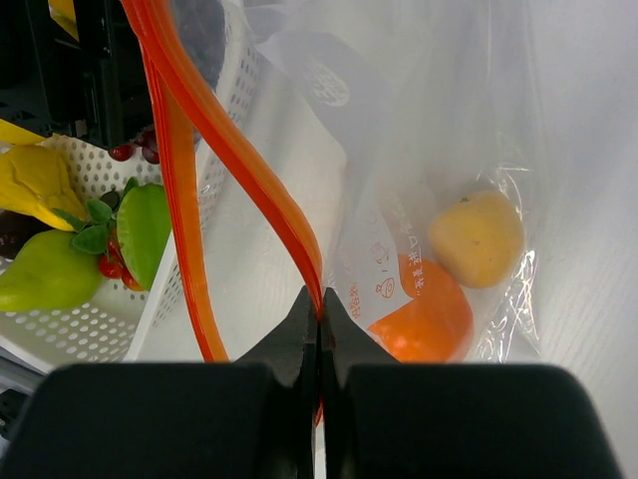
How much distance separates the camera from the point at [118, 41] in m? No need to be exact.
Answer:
~0.20 m
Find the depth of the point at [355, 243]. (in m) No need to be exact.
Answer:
~0.32 m
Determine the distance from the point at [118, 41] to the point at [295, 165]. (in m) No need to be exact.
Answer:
~0.15 m
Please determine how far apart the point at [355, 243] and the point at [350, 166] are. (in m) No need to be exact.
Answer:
~0.06 m
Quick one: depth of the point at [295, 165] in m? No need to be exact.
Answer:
~0.32 m
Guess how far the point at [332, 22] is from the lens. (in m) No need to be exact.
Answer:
~0.29 m
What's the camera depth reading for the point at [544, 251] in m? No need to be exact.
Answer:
~0.29 m
